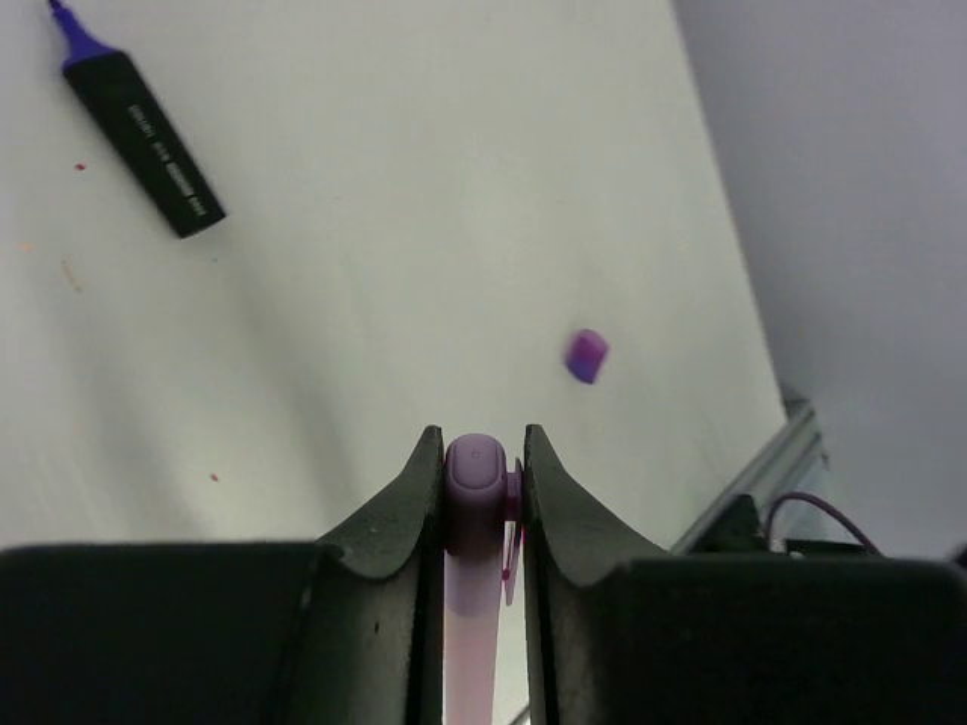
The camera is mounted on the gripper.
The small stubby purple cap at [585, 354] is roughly 25 millimetres across.
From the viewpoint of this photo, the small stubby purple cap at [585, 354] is 413 millimetres away.
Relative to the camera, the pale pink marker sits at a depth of 125 millimetres.
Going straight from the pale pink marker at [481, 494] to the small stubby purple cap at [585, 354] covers 298 millimetres.
